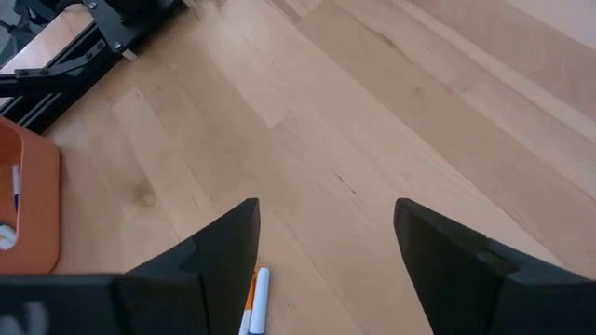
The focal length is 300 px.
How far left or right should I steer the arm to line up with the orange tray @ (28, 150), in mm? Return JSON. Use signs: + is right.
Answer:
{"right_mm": -320}
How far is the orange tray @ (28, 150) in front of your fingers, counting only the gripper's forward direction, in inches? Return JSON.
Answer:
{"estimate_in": 9.2}
